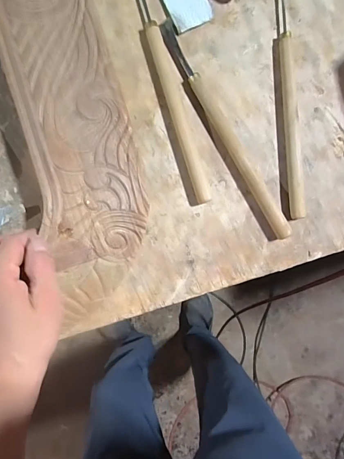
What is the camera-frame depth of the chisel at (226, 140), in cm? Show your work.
Opposite edges: (162, 24), (286, 238)
True size across the view ≈ 25.4 cm
Apparent size = √((286 − 162)² + (238 − 24)²) = 247 px
Focal length ≈ 310 px
Depth = focal length × true size / apparent size = 310 × 25.4 / 247 = 31.9 cm
